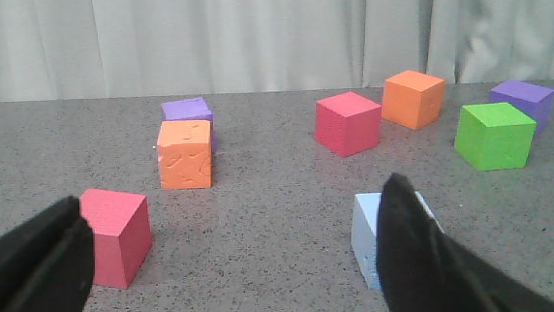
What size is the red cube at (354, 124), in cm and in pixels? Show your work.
Actual size ≈ 8.3 cm
Edge pixels: (316, 124), (380, 124)
Apparent size = 380 - 316 = 64 px
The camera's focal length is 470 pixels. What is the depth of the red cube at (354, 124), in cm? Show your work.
Depth = focal length × actual size / apparent size = 470 × 8.3 / 64 = 61.0 cm
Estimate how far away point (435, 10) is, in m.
0.770
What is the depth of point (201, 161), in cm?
55.4
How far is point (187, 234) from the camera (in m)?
0.496
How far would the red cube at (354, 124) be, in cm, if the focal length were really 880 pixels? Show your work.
Depth = focal length × actual size / apparent size = 880 × 8.3 / 64 = 114.1 cm
